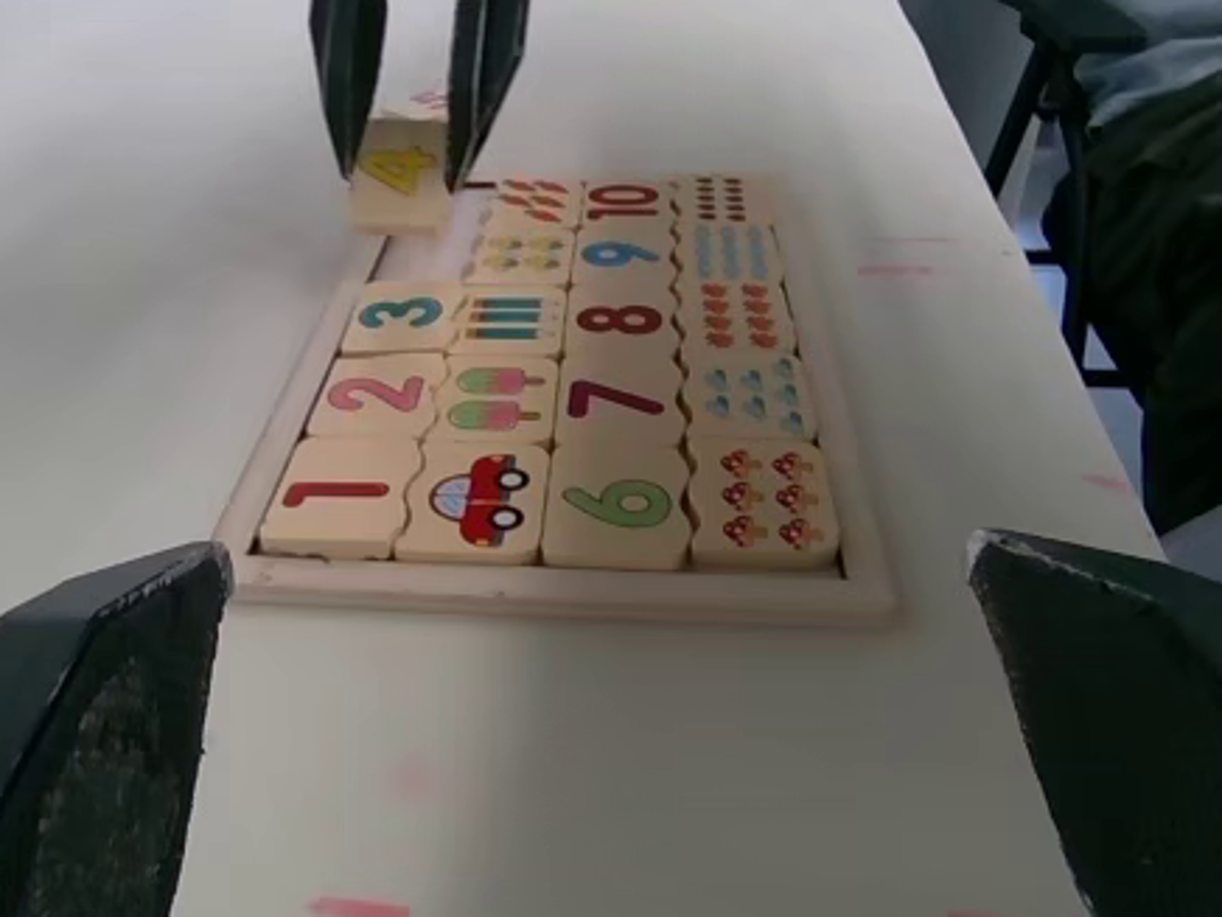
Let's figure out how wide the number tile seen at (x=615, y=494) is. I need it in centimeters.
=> Something like 2.7 cm.
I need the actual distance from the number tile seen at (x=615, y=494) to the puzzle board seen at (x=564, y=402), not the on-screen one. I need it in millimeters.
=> Around 34 mm.
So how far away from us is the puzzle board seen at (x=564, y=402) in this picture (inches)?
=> 9.9 in.
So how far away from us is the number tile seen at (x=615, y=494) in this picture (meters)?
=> Approximately 0.226 m.
